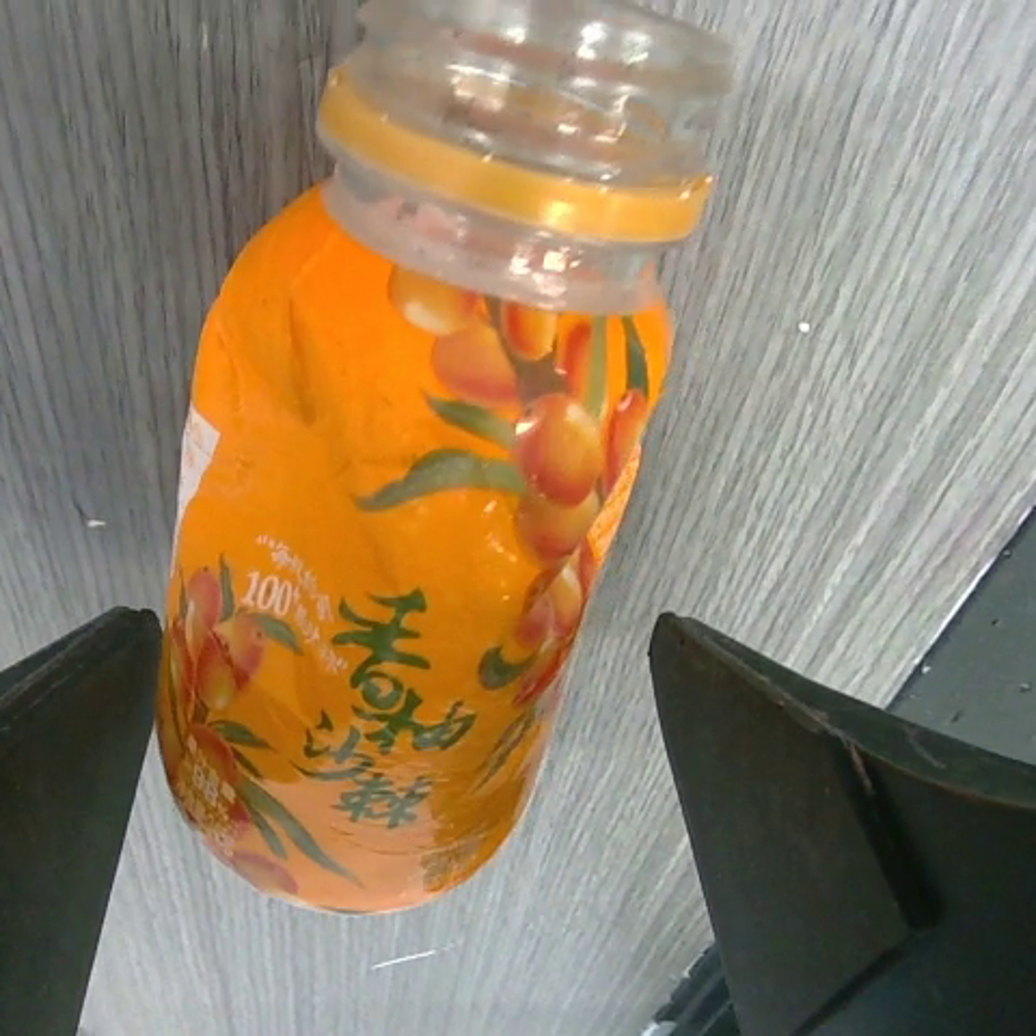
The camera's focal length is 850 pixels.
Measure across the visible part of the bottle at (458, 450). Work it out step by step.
Actual span ≈ 5.4 cm
Edges: (195, 374), (626, 499)
Span in the image = √((626 − 195)² + (499 − 374)²) = 449 px
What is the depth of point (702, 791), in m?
0.12
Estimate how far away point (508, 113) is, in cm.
7.6
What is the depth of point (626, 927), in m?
0.27
